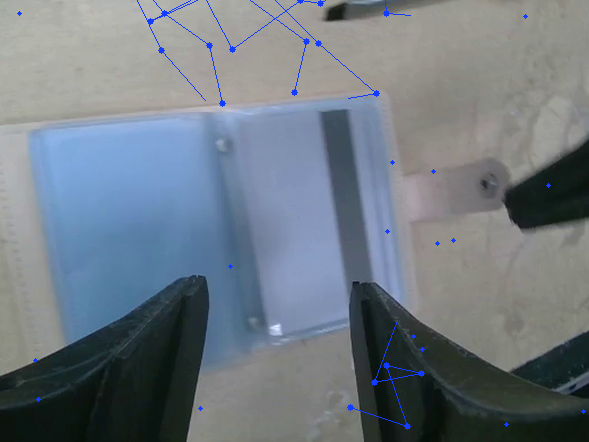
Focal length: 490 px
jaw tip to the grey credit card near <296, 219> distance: 5.2 centimeters
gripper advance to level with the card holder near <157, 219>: 3.5 centimeters
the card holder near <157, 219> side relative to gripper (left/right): Left
